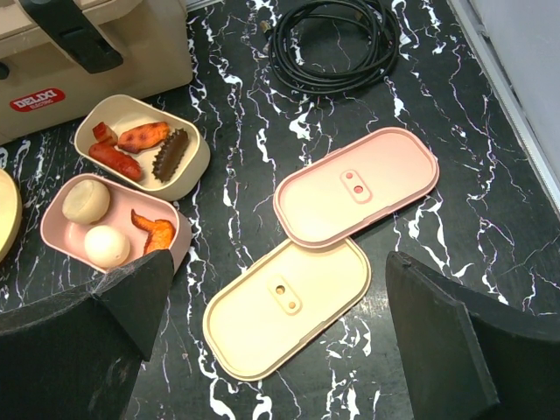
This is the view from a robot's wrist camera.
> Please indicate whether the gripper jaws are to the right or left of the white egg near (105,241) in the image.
Right.
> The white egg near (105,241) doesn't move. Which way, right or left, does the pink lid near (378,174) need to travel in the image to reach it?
Left.
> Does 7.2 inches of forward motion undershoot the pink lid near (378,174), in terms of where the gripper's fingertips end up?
Yes.
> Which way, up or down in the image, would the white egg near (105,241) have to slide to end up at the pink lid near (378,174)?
Up.
